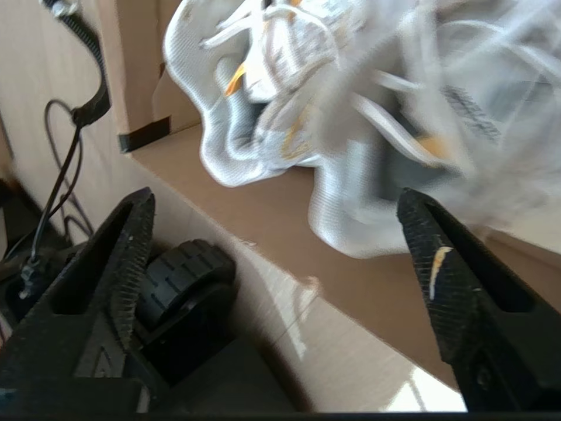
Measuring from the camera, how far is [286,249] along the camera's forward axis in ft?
0.84

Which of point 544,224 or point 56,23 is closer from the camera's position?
point 544,224

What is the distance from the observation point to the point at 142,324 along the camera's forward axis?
0.43 m

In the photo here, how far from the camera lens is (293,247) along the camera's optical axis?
258mm

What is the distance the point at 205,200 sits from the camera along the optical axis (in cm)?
27.8

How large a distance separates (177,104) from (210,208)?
0.11 metres

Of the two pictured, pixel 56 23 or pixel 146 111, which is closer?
pixel 146 111

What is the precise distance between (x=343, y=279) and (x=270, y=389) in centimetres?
31.5

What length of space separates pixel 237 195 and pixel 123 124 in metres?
0.11

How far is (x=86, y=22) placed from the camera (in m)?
0.49

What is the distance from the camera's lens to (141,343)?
40.7cm

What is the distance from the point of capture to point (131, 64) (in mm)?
273

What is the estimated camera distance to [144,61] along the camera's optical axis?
0.28m

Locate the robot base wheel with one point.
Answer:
(186, 274)

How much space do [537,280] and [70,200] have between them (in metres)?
0.87

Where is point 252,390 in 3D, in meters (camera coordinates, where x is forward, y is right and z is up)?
(0.469, -0.036, -0.226)

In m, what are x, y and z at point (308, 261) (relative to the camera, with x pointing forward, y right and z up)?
(0.251, 0.018, -0.033)
